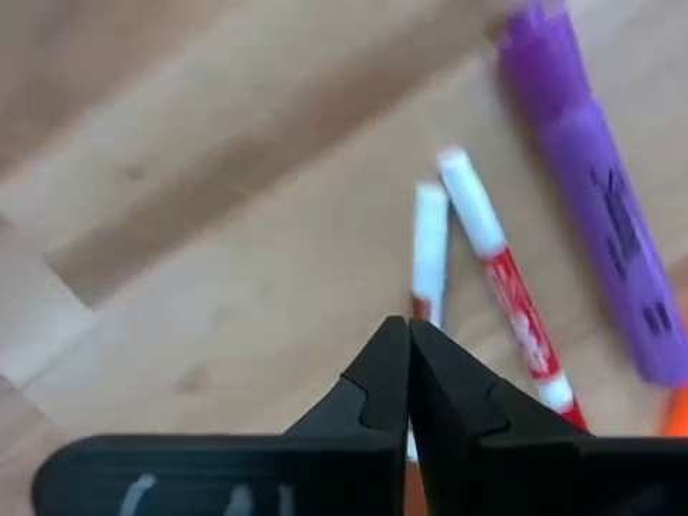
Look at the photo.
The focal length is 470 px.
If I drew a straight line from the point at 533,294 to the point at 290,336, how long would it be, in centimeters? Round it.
Roughly 8 cm in a straight line.
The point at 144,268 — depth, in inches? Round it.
Maybe 6 in.
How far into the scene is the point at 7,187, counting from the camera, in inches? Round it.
I'd estimate 5 in.
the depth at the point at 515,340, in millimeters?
That's 153 mm.
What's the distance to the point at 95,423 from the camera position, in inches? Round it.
Somewhere near 6 in.
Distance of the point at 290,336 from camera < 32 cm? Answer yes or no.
yes
